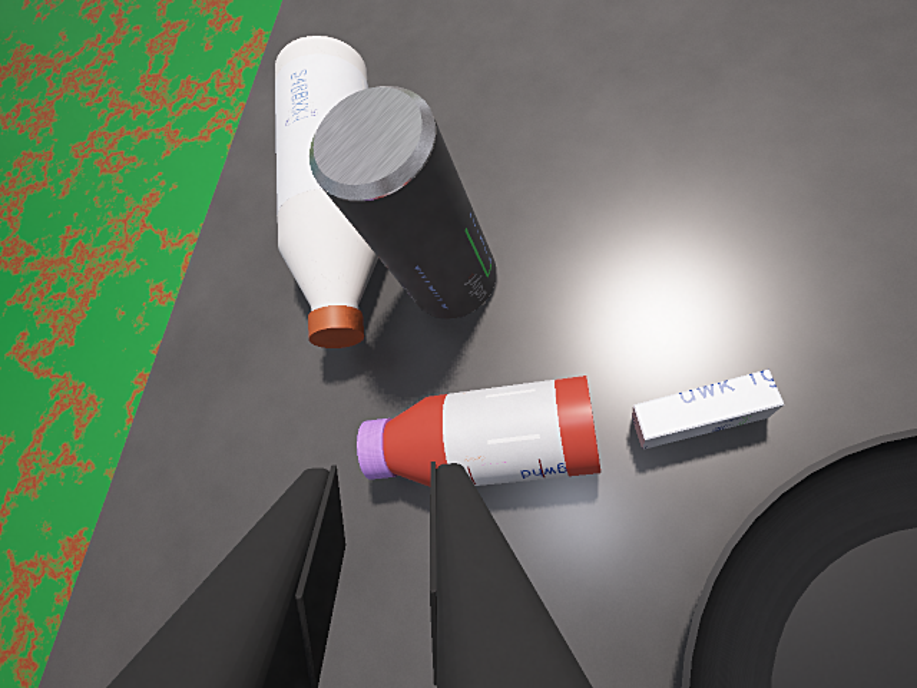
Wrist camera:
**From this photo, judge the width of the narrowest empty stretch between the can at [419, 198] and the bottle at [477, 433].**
5.0cm

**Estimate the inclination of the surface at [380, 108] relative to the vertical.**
90 degrees

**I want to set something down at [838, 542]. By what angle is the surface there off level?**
24 degrees

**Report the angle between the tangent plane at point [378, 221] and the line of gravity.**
0 degrees

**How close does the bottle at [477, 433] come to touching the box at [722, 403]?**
1.9cm

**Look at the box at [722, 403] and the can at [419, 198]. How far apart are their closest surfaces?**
10.2cm

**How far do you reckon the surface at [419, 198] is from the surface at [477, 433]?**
10.8cm

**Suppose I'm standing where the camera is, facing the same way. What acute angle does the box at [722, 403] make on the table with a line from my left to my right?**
12 degrees

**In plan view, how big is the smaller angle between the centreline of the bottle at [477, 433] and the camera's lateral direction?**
4 degrees

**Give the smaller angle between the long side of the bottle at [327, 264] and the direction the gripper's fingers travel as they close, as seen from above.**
85 degrees

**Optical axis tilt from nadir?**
24 degrees

